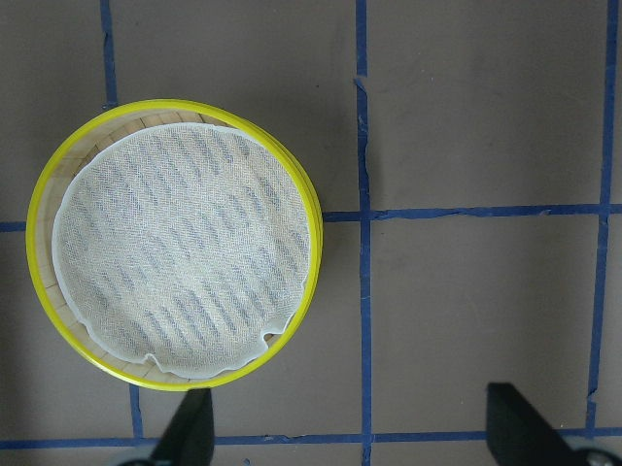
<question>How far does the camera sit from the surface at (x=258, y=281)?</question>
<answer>36.7 centimetres</answer>
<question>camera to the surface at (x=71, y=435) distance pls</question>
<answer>48.3 centimetres</answer>
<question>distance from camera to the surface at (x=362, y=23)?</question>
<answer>42.3 centimetres</answer>
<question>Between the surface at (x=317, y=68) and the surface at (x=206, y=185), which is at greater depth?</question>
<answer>the surface at (x=317, y=68)</answer>
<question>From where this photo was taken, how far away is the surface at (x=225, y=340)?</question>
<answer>37.2 centimetres</answer>
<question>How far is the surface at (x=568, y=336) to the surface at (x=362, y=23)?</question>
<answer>37.5 centimetres</answer>
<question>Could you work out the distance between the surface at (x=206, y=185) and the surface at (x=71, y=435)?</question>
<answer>33.8 centimetres</answer>
